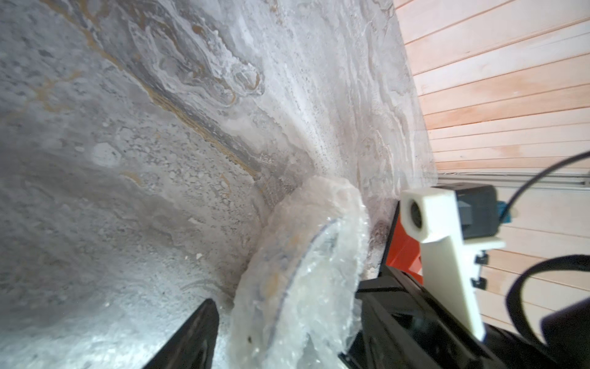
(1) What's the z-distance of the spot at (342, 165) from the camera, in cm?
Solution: 25.0 centimetres
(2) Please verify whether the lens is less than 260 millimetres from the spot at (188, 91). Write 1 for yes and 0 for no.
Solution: 1
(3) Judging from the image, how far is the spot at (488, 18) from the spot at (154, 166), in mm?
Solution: 505 millimetres
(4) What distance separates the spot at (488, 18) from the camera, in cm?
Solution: 32.7 centimetres
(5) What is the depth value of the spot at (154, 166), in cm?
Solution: 11.0 centimetres
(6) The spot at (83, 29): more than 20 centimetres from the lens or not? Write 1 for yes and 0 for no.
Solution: 0
